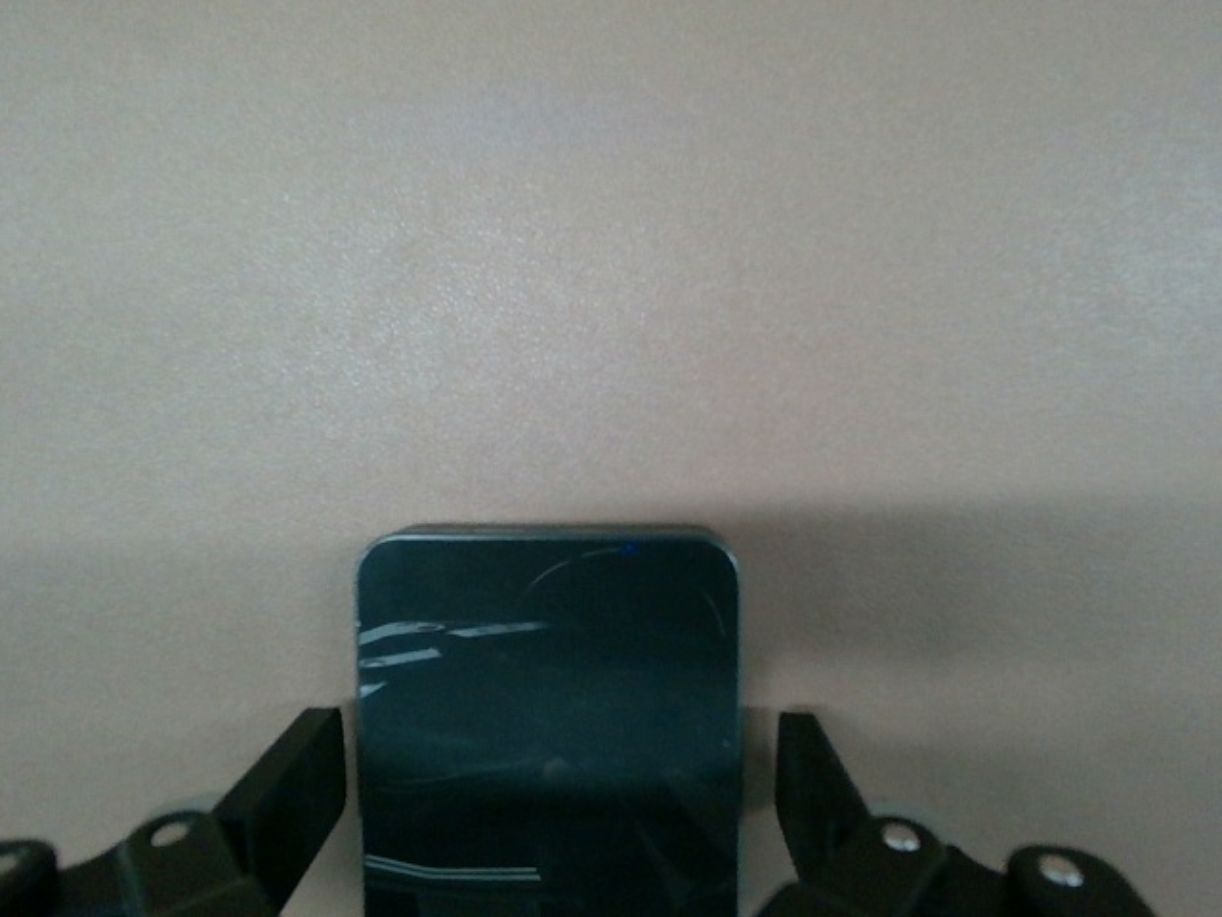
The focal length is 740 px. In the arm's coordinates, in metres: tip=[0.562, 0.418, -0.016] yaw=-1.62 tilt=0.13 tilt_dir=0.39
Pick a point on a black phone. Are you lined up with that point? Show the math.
Black phone: at (547, 707)
Spot straight below the gripper: (567, 730)
Error right in the picture ≈ -0.001 m
Error up in the picture ≈ 0.013 m
Picture right, in the arm's axes = (cos(yaw), sin(yaw)) = (cos(-1.62), sin(-1.62)) = (-0.049, -0.999)
Picture up, in the arm's axes = (-sin(yaw), cos(yaw)) = (0.999, -0.049)
Move = error right * picture right + error up * picture up = -0.001 * (-0.049, -0.999) + 0.013 * (0.999, -0.049) = (0.013, 0.000) m
Target = tip + move = (0.562, 0.418) + (0.013, 0.000) = (0.575, 0.418) m
Distance to move = sqrt(0.013^2 + 0.000^2) = 0.013 m
Lined up (within 0.02 m)? 0.013 < 0.02, so yes
